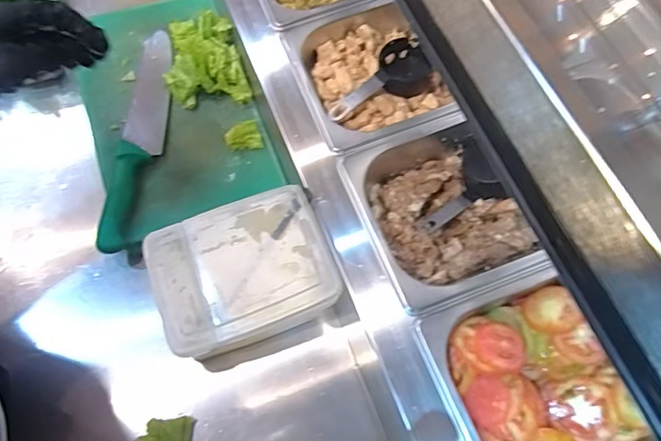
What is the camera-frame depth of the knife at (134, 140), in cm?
61.3
